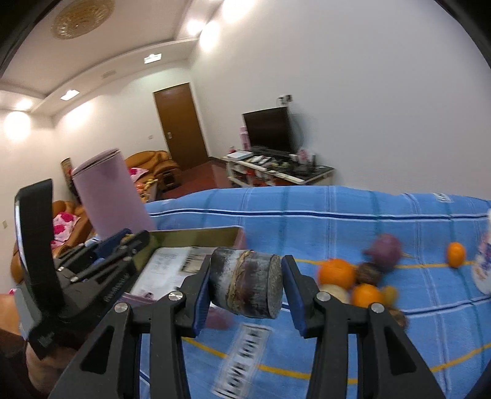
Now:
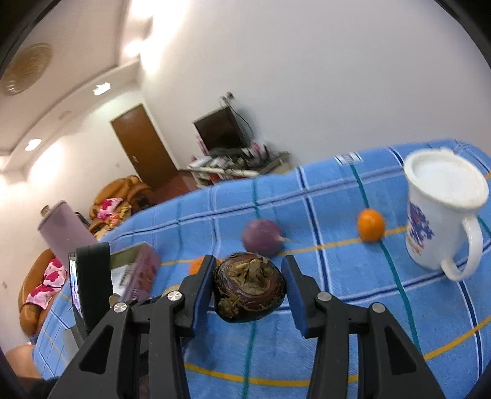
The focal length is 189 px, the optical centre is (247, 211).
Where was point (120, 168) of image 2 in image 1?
[152, 140]
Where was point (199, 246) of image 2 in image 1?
[309, 245]
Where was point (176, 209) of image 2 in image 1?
[280, 199]
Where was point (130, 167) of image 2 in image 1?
[163, 142]
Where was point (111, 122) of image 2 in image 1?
[154, 93]
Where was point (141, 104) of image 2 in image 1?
[188, 84]
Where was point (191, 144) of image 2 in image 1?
[231, 135]
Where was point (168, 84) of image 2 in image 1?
[223, 70]
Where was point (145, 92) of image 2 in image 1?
[194, 73]
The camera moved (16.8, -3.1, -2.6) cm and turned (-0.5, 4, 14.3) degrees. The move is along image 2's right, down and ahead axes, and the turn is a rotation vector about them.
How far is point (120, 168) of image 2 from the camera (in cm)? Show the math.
Same point in image 1: (152, 140)
Lens distortion: too large to triangulate
Estimated depth ≈ 346.1 cm
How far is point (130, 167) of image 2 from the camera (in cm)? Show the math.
Same point in image 1: (163, 142)
Lens distortion: too large to triangulate
Estimated depth ≈ 361.1 cm
